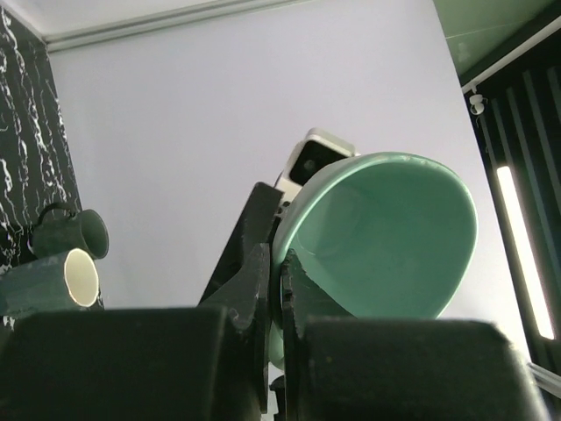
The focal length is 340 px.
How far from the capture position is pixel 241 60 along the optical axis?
0.834 metres

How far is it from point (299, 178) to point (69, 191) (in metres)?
0.640

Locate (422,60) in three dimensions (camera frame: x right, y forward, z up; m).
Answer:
(0.357, 0.857, 0.387)

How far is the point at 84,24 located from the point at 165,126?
296 mm

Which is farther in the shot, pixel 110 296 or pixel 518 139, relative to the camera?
pixel 518 139

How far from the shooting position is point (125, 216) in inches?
31.24

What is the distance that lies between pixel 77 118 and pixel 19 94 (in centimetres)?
17.6

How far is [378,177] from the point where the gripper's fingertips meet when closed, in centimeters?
6.0

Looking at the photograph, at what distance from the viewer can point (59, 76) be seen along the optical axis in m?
0.795

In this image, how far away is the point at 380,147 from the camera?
0.838m

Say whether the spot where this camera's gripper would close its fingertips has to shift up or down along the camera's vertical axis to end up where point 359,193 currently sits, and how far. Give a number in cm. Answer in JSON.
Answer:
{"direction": "up", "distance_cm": 3.0}

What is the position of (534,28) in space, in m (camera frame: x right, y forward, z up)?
(1.389, 1.862, 1.019)

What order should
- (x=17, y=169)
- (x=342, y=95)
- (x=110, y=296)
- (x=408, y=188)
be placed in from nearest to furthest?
(x=408, y=188) < (x=17, y=169) < (x=110, y=296) < (x=342, y=95)

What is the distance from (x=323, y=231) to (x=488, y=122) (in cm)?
286.6

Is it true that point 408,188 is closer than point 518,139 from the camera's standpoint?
Yes

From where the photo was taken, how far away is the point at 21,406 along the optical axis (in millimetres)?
29

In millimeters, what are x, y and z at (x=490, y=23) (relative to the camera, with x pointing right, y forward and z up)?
(1161, 1879, 1060)

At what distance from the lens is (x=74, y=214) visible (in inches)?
22.82

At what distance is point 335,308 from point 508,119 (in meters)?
2.797

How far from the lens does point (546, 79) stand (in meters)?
2.003

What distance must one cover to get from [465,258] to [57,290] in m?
0.479

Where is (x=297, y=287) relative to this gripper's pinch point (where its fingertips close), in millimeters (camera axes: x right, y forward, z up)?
(6, -51, -2)

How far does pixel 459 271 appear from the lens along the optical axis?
151 millimetres

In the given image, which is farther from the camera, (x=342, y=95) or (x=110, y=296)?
(x=342, y=95)

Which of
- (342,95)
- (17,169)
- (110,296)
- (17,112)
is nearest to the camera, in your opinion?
(17,169)

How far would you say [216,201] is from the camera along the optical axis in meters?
0.809

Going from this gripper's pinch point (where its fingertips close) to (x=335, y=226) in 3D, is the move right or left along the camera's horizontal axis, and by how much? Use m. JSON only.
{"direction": "right", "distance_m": 0.031}
